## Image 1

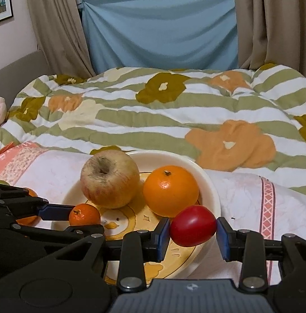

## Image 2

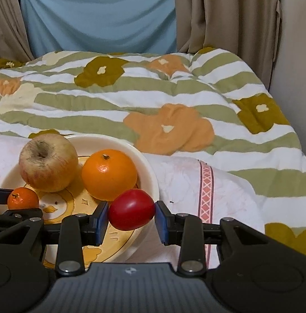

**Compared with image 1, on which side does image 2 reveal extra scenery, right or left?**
right

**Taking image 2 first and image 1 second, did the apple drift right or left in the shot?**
right

